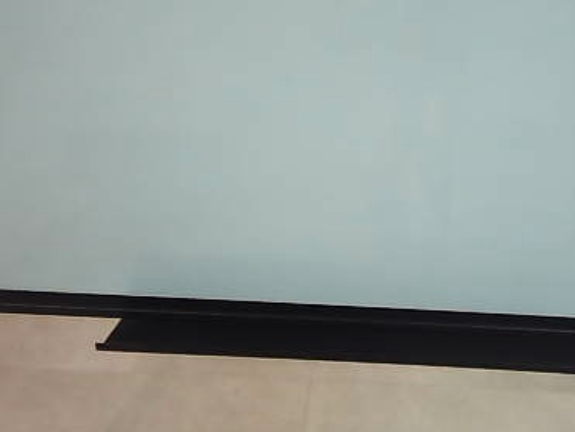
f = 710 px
<question>Find a dark tray. Give the pixel, then the depth in centimeters.</question>
<answer>[499, 343], 56.4 cm</answer>
<question>From the viewpoint of this shot, is the board seen at [374, 74] under 74 cm away? (yes/no)</question>
<answer>Yes</answer>
<question>does point [95, 356] exceed 80 cm in distance from the camera
(yes/no)</question>
<answer>No</answer>
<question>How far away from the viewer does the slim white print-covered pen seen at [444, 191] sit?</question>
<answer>I can't see the slim white print-covered pen here.</answer>
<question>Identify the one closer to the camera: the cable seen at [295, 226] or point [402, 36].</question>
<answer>This image doesn't seem to have a cable in it.</answer>
